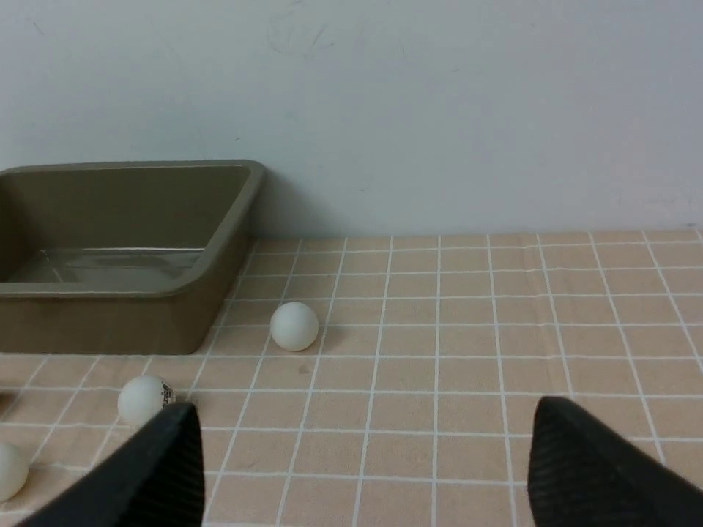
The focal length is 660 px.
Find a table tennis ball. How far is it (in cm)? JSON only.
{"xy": [294, 323], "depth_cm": 52.8}
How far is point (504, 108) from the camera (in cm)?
59.3
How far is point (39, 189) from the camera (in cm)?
69.5
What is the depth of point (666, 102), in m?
0.569
